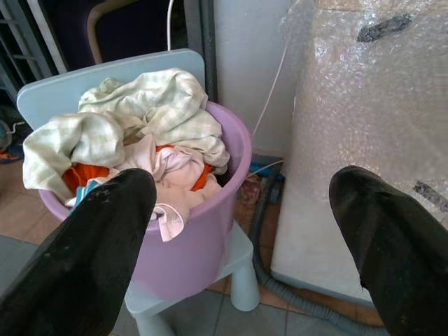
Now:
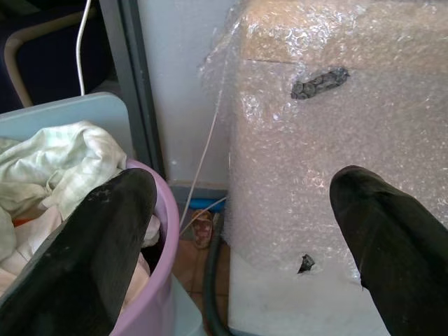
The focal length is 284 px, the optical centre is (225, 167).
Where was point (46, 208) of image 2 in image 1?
[144, 135]
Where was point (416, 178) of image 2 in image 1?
out of view
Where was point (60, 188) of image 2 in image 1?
[154, 121]
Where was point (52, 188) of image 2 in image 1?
[148, 121]
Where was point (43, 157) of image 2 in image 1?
[143, 95]
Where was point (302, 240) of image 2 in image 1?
hidden
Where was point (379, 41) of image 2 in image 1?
out of view
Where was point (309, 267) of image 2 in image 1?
hidden
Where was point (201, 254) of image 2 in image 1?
[248, 211]
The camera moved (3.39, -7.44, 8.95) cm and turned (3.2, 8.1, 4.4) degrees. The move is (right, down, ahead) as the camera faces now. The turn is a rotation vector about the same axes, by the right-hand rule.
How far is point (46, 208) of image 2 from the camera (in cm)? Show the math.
In image 1: (144, 135)
Lens distortion: small
Without the rotation = (144, 135) rotated by (-3.2, -8.1, -4.4) degrees = (97, 158)
Shift in x = 97 − 46 = 51 px
Pixels from centre = 97 − 225 = -128 px
Depth = (focal length × move right − pixels from centre × move ahead) / shift = (284 × 3.39 − (-128) × 8.95) / 51 = (962.76 − (-1145.6)) / 51 = 2108.36 / 51 = 41.3 cm
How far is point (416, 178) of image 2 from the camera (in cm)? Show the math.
In image 1: out of view, so can't triangulate
Estimated depth ≈ 28.6 cm
